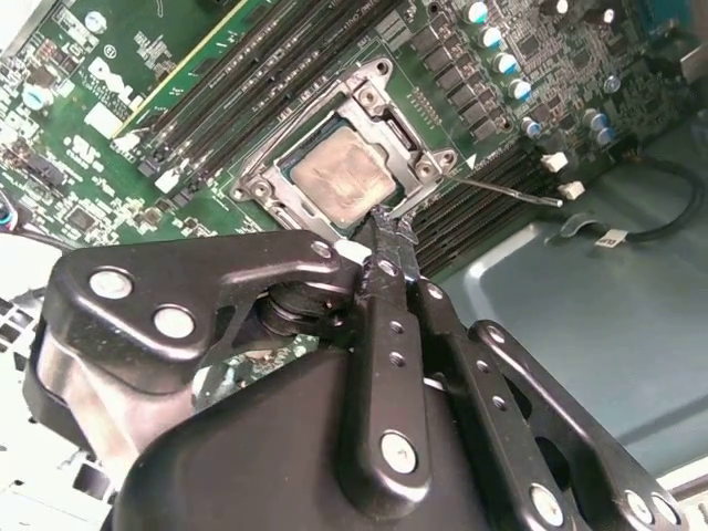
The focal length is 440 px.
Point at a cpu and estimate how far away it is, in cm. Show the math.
Pixel: (339, 178)
Edge pixels: (317, 206), (374, 149)
Span in pixels = sqrt((374 - 317)^2 + (206 - 149)^2) = 81 px
Real span: about 4.1 cm
Distance from the camera = focal length * real span / span in pixels = 440 * 4.1 / 81 = 22.3 cm
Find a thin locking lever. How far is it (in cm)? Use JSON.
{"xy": [539, 200], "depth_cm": 23.7}
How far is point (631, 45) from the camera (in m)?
0.201
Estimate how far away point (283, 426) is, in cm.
6.5
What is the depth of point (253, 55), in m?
0.193
